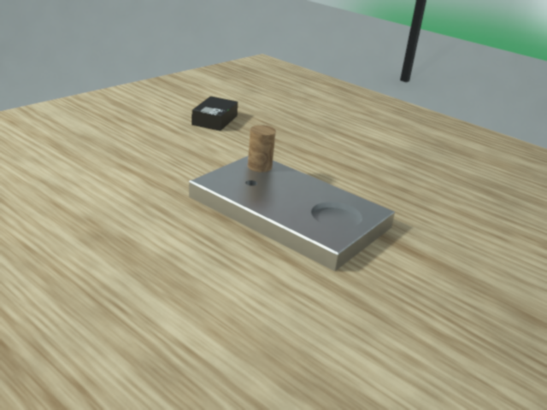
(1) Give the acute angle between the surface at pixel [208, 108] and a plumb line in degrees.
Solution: Approx. 89 deg
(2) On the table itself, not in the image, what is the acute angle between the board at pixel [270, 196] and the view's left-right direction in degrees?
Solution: Approx. 38 deg
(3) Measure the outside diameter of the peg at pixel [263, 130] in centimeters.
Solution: Approx. 2.3 centimetres
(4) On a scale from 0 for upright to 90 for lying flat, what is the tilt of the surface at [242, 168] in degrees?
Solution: Approx. 90 deg
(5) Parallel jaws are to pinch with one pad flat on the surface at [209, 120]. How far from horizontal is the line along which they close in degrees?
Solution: Approx. 0 deg
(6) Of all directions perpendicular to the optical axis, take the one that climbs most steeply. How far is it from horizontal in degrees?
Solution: Approx. 60 deg
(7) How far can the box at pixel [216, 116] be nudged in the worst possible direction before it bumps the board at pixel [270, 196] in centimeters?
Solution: Approx. 9.1 centimetres
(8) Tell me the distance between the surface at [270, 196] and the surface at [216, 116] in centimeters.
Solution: Approx. 18.1 centimetres
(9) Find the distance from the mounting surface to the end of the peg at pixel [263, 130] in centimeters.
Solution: Approx. 3.7 centimetres
